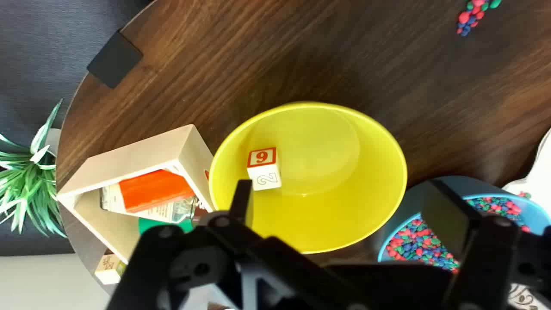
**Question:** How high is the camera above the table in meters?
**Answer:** 0.278m.

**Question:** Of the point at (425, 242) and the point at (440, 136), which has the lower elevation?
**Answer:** The point at (440, 136).

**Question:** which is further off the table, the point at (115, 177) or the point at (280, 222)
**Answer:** The point at (115, 177).

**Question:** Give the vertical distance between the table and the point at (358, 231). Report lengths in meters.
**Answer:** 0.060m.

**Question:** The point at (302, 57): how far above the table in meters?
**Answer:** 0.000m.

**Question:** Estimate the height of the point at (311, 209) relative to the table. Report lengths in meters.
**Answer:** 0.021m.

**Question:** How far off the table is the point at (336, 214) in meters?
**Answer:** 0.034m.

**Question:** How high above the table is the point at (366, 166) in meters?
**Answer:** 0.021m.

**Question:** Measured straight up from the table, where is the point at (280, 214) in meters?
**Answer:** 0.027m.

